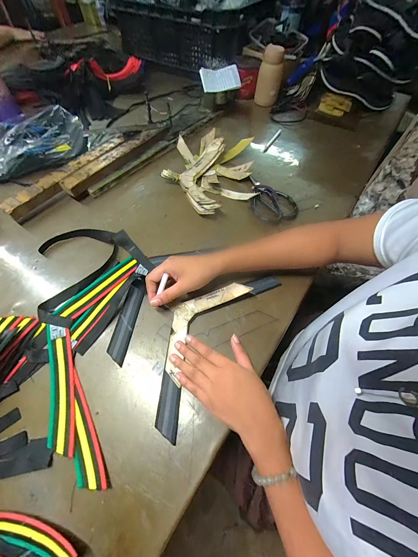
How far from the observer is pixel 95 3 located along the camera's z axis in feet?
4.114

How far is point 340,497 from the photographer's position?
0.561 ft

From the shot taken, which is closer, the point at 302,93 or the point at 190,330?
the point at 190,330

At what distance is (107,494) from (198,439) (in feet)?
0.383

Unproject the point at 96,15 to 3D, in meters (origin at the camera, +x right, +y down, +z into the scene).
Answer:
(-0.644, -1.512, 1.291)

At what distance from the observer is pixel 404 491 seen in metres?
0.143

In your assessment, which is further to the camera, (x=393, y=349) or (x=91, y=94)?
(x=91, y=94)

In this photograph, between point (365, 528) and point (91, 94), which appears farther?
point (91, 94)

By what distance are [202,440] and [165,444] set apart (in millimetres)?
48

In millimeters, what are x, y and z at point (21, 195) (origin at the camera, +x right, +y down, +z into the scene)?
(-385, -170, 463)

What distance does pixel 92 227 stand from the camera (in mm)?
469

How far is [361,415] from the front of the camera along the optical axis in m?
0.191

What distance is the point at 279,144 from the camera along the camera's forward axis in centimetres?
66.0

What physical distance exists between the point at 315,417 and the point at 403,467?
79 millimetres

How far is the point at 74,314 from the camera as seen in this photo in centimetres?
36.3

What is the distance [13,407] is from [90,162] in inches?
19.28

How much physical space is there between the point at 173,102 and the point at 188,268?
0.698 m

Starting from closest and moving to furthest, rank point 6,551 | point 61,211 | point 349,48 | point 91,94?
point 6,551
point 61,211
point 349,48
point 91,94

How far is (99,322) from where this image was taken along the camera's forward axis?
1.205ft

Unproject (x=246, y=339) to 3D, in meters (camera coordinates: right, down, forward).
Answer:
(0.060, 0.098, 0.360)

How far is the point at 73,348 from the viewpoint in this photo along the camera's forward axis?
34.5cm

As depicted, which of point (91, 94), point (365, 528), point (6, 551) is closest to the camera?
point (365, 528)

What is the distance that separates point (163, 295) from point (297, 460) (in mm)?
255
